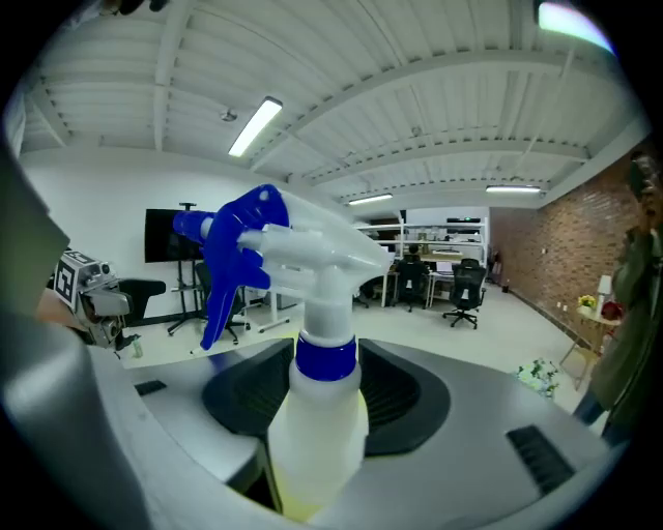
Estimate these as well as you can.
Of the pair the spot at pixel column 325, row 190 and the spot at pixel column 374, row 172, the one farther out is the spot at pixel column 325, row 190.
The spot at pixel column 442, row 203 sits 321cm from the camera.
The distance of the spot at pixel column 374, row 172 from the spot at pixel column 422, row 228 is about 174cm.
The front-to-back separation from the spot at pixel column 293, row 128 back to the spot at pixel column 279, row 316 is 80cm.
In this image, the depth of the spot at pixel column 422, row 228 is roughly 341cm.
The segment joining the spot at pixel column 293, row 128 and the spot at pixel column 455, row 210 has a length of 475cm.
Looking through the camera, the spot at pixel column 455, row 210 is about 379cm away.
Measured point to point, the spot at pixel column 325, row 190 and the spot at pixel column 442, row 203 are 304cm apart.
